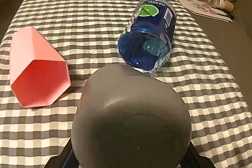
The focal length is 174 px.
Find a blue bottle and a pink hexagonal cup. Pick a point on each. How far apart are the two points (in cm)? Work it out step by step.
Blue bottle: pixel (149, 38), depth: about 19.7 cm
Pink hexagonal cup: pixel (37, 69), depth: about 14.8 cm
Gap across the image: about 11.9 cm
Depth gap = 19.7 - 14.8 = 4.9 cm
Straight-line distance = sqrt(gap across the image^2 + depth gap^2) = sqrt(11.9^2 + 4.9^2) = 12.9 cm
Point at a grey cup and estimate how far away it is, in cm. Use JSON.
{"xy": [131, 131], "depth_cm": 7.6}
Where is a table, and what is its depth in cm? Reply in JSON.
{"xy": [85, 21], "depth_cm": 28.8}
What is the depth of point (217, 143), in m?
0.196
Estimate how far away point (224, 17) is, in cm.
87.9
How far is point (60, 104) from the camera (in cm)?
19.3
